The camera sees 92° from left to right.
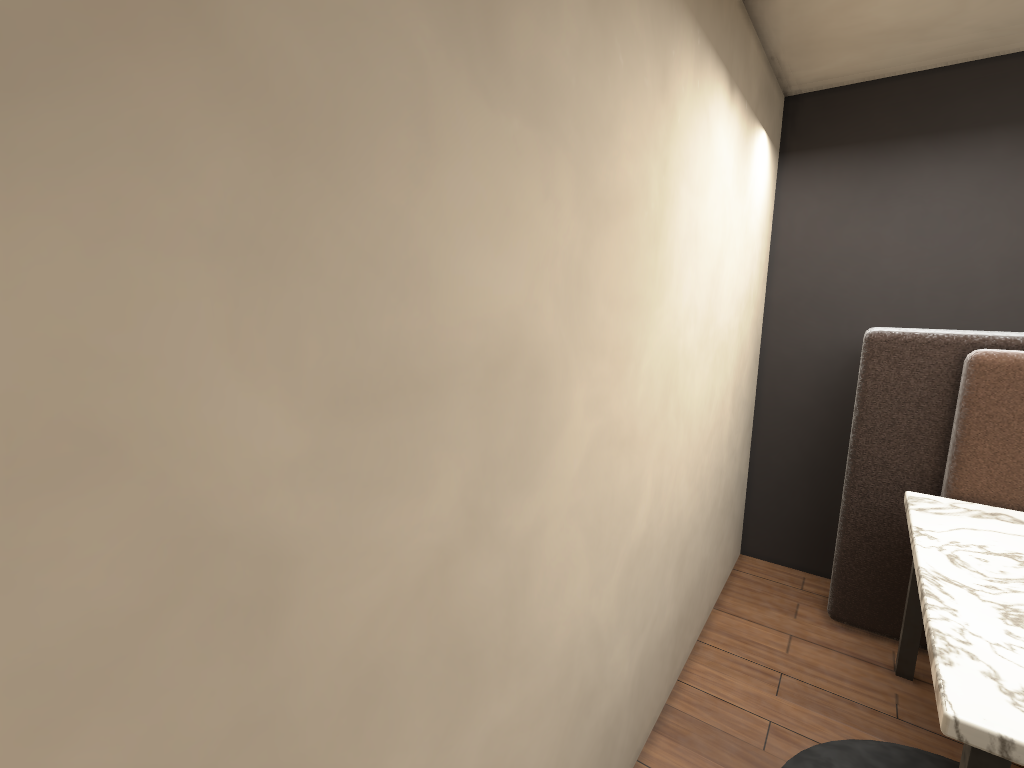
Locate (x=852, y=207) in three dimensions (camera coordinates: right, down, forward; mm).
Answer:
(1618, -839, 2368)

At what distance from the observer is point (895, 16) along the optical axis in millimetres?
1740

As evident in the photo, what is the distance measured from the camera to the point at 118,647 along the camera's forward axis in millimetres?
393

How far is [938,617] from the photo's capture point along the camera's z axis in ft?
3.899

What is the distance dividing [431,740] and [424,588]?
0.248 m

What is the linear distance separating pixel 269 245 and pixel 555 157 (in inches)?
21.21

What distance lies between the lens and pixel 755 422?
2.755 m

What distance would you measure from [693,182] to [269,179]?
1303 millimetres

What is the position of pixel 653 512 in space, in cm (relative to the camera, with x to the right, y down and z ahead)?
(41.9, 38.1, 147.7)

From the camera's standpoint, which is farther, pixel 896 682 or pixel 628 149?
pixel 896 682

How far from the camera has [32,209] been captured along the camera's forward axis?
1.070 ft

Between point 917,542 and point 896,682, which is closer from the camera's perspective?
point 917,542

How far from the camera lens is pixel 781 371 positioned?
264.4 cm

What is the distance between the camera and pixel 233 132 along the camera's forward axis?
42.1 cm

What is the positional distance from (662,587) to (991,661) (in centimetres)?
79.1

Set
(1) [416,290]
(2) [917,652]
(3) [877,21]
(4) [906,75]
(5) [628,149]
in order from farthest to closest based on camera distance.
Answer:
(4) [906,75]
(2) [917,652]
(3) [877,21]
(5) [628,149]
(1) [416,290]

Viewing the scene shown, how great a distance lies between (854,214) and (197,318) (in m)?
2.819

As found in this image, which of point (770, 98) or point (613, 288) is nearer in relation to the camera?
point (613, 288)

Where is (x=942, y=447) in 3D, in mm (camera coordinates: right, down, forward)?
(1709, 252, 1978)

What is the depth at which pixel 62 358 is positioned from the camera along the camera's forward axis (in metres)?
0.347

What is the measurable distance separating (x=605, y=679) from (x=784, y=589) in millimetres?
1735

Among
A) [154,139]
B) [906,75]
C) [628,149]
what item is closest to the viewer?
[154,139]

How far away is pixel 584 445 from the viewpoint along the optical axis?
41.07 inches
